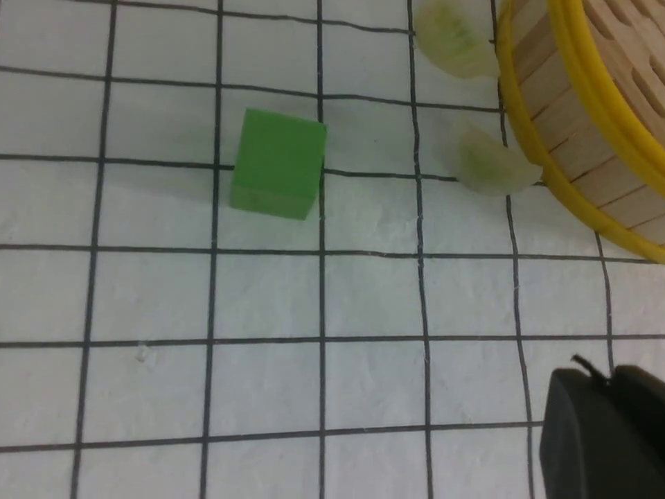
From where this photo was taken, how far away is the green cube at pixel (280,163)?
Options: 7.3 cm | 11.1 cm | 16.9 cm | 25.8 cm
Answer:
25.8 cm
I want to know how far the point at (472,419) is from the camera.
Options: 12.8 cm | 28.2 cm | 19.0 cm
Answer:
28.2 cm
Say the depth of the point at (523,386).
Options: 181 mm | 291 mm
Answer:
291 mm
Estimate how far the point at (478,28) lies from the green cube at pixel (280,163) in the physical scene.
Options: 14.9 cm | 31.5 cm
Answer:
14.9 cm
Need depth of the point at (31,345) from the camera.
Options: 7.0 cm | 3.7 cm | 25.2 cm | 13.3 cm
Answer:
25.2 cm
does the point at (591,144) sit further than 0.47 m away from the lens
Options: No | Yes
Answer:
No
